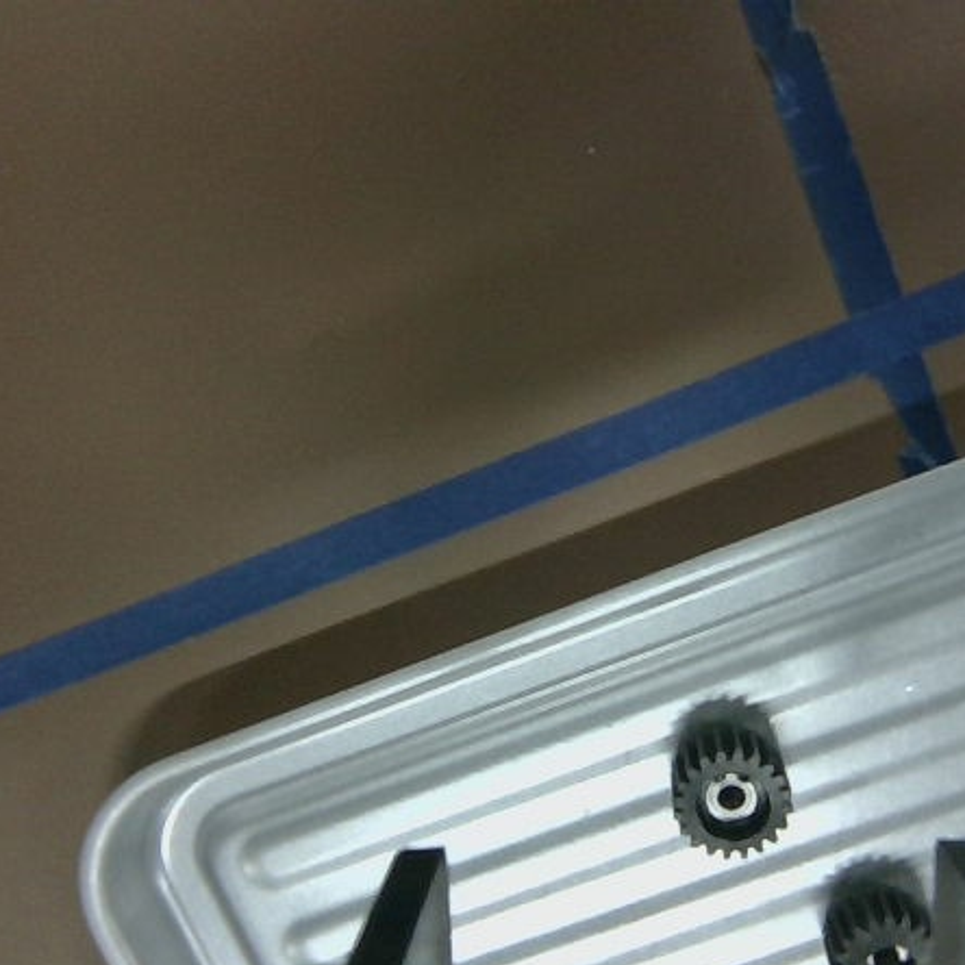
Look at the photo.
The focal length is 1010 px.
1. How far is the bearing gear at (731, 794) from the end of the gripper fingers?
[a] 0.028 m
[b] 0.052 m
a
